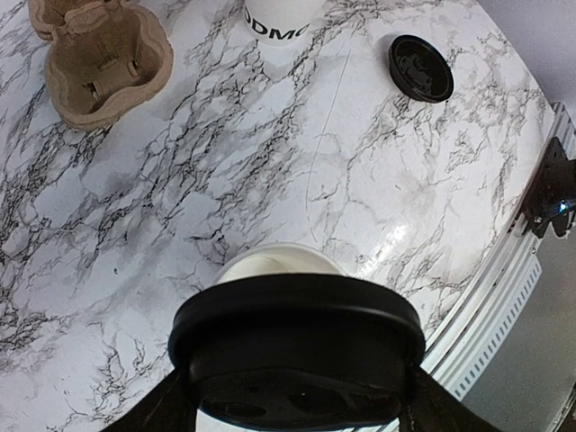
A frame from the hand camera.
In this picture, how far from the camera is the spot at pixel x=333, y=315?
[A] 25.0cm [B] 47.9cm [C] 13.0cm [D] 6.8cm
D
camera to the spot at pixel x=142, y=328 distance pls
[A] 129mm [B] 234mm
B
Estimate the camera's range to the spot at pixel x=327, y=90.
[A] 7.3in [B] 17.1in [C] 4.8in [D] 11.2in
D
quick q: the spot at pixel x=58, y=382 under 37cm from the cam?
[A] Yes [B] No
A
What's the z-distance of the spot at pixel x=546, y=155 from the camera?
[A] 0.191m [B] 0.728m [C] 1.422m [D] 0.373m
D
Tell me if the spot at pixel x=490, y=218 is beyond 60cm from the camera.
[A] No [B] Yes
A
